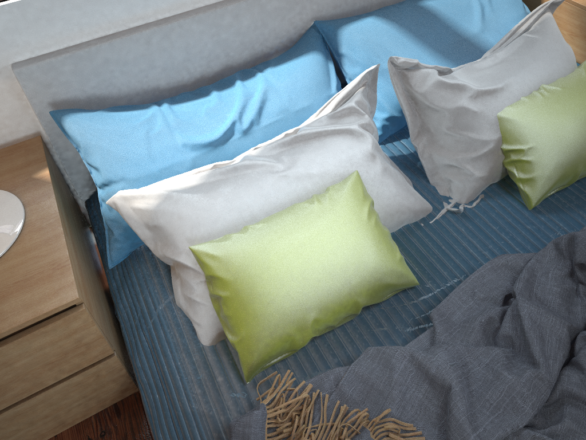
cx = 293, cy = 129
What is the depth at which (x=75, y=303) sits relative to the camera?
106 centimetres

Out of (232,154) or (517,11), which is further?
(517,11)

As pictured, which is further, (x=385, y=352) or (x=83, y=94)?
(x=83, y=94)

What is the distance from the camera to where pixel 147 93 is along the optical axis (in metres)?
1.55

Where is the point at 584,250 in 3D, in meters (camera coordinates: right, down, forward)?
(0.63, 0.26, 1.08)

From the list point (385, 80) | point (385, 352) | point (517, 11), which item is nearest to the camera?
point (385, 352)

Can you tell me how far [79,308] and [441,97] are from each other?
1073 millimetres

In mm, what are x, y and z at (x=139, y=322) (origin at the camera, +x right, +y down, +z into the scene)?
(-397, 501, 1294)

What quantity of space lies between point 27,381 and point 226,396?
1.49 ft

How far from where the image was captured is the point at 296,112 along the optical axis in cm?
150

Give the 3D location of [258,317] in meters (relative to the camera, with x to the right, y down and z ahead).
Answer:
(-0.08, 0.41, 1.09)

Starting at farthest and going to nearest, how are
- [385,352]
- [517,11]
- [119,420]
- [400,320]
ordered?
[517,11]
[119,420]
[400,320]
[385,352]

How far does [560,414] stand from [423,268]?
1.43 ft

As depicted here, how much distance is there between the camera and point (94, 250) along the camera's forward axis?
1623 mm

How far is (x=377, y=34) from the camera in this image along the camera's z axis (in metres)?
1.64

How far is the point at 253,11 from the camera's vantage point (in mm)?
1562

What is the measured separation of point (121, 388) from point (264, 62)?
1022 mm

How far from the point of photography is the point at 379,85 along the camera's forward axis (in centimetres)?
162

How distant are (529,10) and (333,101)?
112cm

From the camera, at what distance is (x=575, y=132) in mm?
1397

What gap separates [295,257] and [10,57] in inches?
36.1

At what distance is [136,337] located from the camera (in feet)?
4.20

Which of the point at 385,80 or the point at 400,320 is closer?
the point at 400,320
